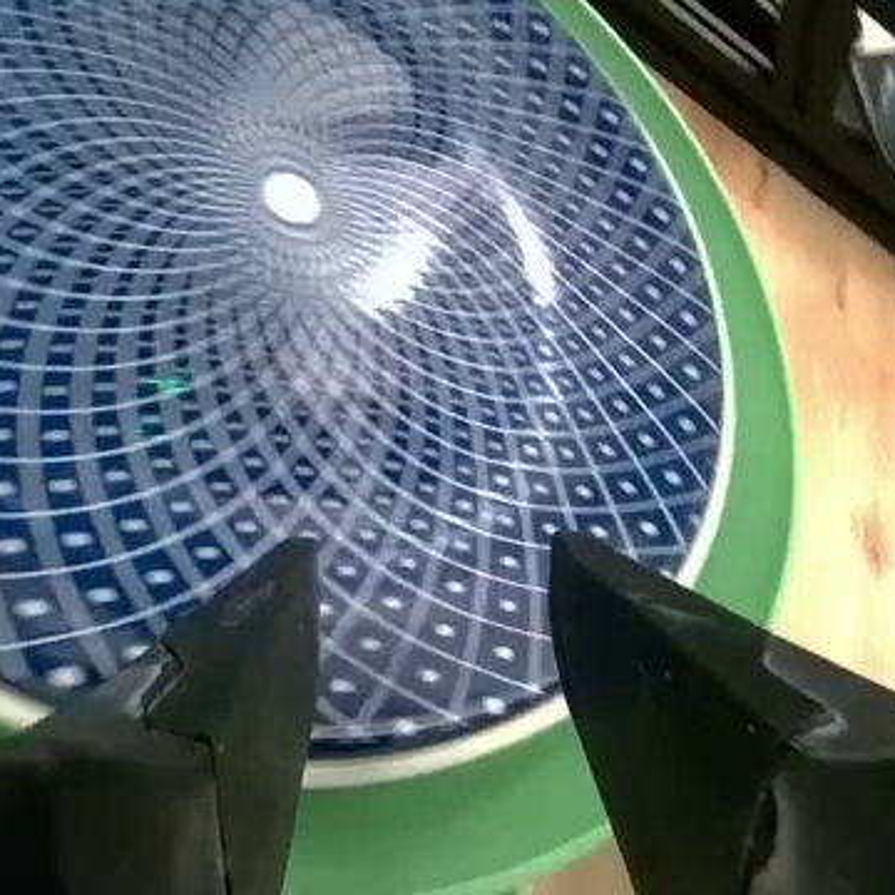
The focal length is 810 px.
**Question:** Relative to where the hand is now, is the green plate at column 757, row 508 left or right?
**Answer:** right

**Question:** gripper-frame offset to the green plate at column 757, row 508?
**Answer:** right: 8.5 cm, down: 2.4 cm, forward: 7.6 cm

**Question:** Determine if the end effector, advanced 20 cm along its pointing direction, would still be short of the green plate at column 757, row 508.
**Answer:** no

